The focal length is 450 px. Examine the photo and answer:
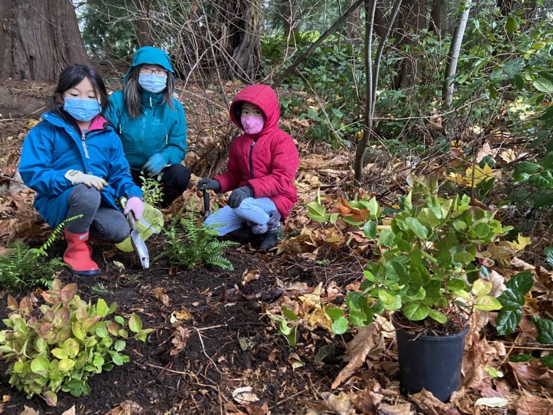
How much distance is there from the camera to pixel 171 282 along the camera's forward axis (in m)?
2.69

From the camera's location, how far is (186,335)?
84.0 inches

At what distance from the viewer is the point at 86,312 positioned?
177 cm

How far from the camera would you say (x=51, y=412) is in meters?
1.73

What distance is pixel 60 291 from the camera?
6.17 feet

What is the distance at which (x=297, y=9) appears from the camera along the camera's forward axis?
155 inches

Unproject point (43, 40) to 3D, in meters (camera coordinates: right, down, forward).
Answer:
(-3.34, -2.39, 6.32)

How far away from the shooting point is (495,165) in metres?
3.47

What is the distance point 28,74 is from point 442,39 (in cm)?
573

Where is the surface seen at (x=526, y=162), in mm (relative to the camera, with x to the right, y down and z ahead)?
(1227, -219, 2209)

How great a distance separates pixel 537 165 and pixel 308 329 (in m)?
1.37

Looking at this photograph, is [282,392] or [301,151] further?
[301,151]

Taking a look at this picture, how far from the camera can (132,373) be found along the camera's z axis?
76.3 inches

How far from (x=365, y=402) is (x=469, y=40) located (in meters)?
5.25

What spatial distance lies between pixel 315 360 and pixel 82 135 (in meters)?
2.07

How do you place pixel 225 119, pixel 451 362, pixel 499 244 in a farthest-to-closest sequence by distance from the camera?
pixel 225 119 > pixel 499 244 > pixel 451 362

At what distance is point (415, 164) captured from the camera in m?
3.72

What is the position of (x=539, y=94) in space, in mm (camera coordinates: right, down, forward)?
(1444, -624, 2473)

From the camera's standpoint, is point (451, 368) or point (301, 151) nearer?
point (451, 368)

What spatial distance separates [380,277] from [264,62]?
5.64m

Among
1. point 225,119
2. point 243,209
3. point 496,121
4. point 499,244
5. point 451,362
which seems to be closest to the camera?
point 451,362

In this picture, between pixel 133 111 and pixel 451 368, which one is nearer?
pixel 451 368

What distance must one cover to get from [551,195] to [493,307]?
1.04m
